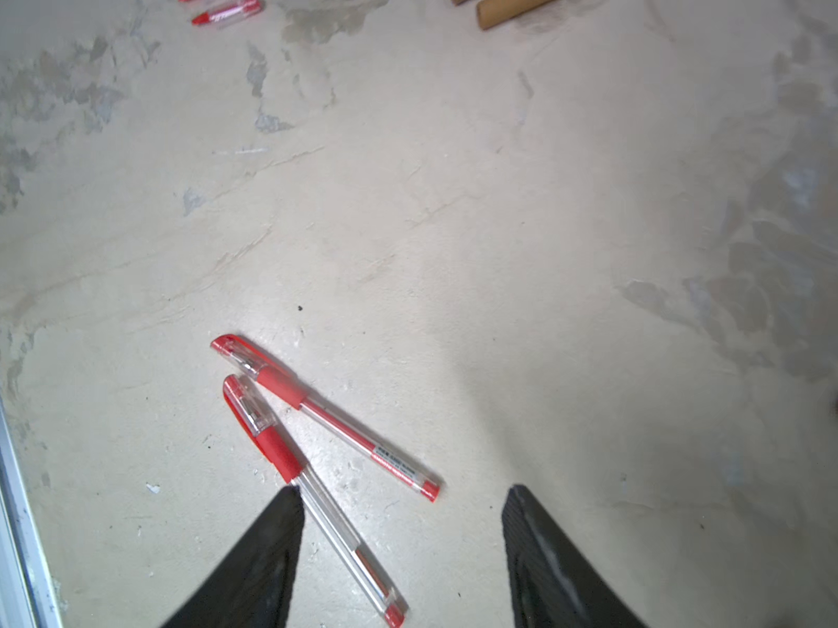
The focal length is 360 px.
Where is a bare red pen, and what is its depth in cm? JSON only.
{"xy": [229, 345], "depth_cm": 20.7}
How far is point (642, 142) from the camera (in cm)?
19.2
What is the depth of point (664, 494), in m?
0.166
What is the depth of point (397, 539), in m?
0.183
